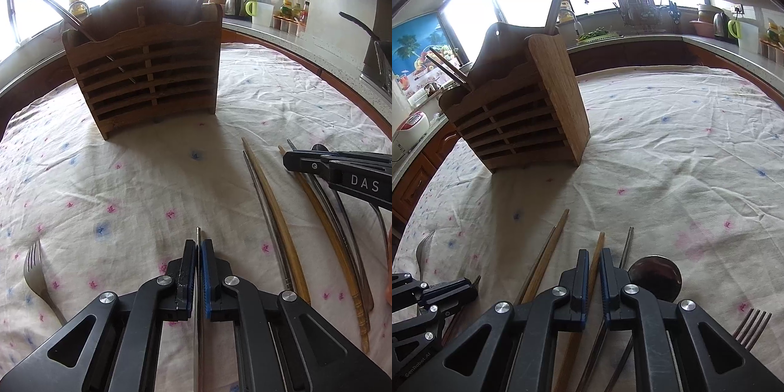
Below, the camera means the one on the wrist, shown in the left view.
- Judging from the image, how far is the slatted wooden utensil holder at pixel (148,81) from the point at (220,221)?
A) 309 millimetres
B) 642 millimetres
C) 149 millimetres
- C
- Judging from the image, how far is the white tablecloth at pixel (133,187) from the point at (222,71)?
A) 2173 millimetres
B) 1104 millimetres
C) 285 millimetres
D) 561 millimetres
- C
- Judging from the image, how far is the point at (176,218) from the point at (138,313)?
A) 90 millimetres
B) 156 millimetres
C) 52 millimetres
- A
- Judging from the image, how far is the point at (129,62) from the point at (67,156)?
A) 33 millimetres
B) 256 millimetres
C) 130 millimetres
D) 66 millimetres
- C
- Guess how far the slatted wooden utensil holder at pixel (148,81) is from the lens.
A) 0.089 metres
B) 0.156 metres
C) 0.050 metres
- B
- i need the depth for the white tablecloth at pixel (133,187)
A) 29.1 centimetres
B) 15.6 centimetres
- B
